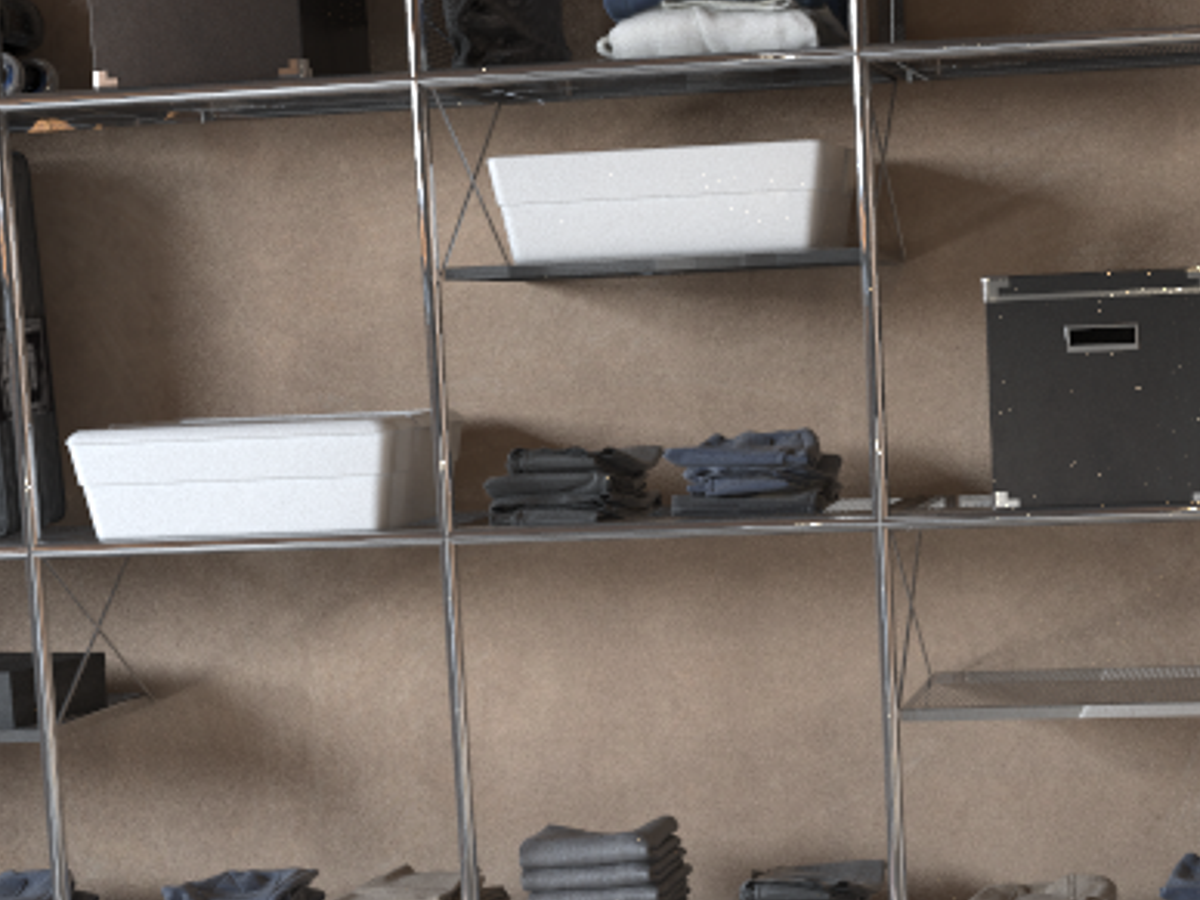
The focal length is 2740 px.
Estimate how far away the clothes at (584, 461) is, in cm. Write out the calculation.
Edges: (506, 461), (659, 459)
True span ≈ 20.4 cm
Apparent span = sqrt((659 - 506)^2 + (461 - 459)^2) = 153 px
Depth = focal length * true span / apparent span = 2740 * 20.4 / 153 = 365.3 cm
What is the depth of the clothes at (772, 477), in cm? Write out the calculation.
Edges: (685, 482), (839, 470)
True span ≈ 20.2 cm
Apparent span = sqrt((839 - 685)^2 + (482 - 470)^2) = 154 px
Depth = focal length * true span / apparent span = 2740 * 20.2 / 154 = 359.4 cm
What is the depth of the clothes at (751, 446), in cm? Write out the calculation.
Edges: (664, 452), (819, 445)
True span ≈ 20.4 cm
Apparent span = sqrt((819 - 664)^2 + (452 - 445)^2) = 155 px
Depth = focal length * true span / apparent span = 2740 * 20.4 / 155 = 360.6 cm
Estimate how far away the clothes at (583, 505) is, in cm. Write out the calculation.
Edges: (489, 504), (657, 501)
True span ≈ 22.3 cm
Apparent span = sqrt((657 - 489)^2 + (504 - 501)^2) = 168 px
Depth = focal length * true span / apparent span = 2740 * 22.3 / 168 = 363.7 cm
